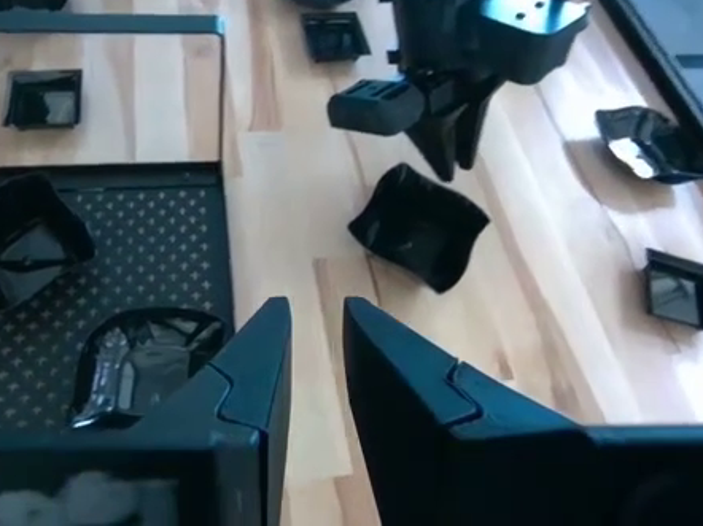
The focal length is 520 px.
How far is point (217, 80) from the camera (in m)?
0.48
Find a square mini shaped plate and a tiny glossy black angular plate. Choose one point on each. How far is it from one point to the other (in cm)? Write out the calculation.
Square mini shaped plate: pixel (686, 301), depth ~ 41.5 cm
Tiny glossy black angular plate: pixel (43, 107), depth ~ 43.7 cm
Offset across the image ~ 55.5 cm
Depth offset = 43.7 - 41.5 = 2.2 cm
Straight-line distance = sqrt(offset across the image**2 + depth offset**2) = sqrt(55.5**2 + 2.2**2) = 55.5 cm
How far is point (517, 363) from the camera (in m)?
0.38
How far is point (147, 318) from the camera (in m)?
0.34
